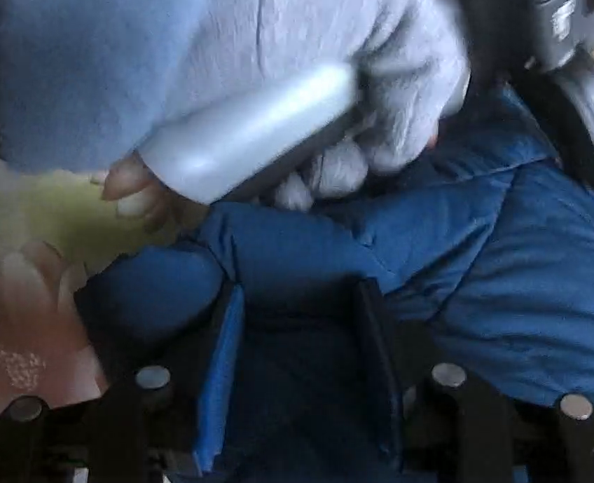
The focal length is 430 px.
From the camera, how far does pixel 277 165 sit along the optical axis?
11.6 centimetres

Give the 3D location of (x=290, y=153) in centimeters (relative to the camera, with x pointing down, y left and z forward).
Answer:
(-2.3, 0.2, 11.3)

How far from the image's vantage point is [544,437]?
0.068 meters

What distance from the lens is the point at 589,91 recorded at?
94mm

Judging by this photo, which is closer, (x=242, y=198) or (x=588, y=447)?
(x=588, y=447)

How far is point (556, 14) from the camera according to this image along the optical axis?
0.240ft

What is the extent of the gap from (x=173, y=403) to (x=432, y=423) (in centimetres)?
4.9

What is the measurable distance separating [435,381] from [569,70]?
0.087 m

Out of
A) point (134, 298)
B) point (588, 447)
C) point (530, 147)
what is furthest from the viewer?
point (530, 147)

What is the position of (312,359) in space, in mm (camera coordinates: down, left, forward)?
(33, -4, 118)

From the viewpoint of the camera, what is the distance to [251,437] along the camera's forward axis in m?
0.109

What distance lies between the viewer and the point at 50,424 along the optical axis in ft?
0.232

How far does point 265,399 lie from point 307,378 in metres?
0.013

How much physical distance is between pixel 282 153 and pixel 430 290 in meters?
0.062

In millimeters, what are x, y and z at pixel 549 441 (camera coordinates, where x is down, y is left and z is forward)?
(40, -48, 67)

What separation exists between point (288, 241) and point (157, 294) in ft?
0.129

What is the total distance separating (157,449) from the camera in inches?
2.65

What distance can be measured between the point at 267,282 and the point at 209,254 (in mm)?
18

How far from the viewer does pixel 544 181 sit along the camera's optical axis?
0.139 metres

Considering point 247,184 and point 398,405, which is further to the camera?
point 247,184

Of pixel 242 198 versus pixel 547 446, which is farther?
pixel 242 198

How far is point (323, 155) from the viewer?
12.3 cm

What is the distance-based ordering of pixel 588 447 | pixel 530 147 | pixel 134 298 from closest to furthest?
pixel 588 447 → pixel 134 298 → pixel 530 147
